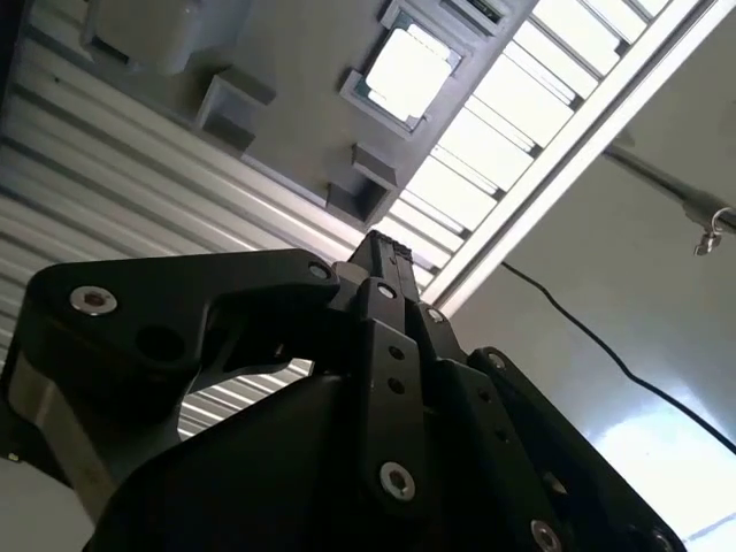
**Question:** Looking at this photo, is the point at (48, 258) farther from the camera than the point at (512, 510)? Reply YES or NO.
**Answer:** YES.

**Question:** the depth at the point at (345, 224), in mm?
**Answer:** Roughly 356 millimeters.

**Question:** Need to know if the point at (56, 437) is further from the camera than the point at (559, 216). Reply YES or NO.
**Answer:** NO.

**Question:** Using depth, how far is the point at (56, 437) from the point at (297, 18), in mm?
**Answer:** Roughly 274 millimeters.

**Question:** For this image, determine the depth of the point at (297, 18). (Unit: mm)
**Answer:** Roughly 274 millimeters.

**Question:** is the camera less than 500 millimeters away from the point at (558, 191)
Reply YES or NO.
**Answer:** YES.

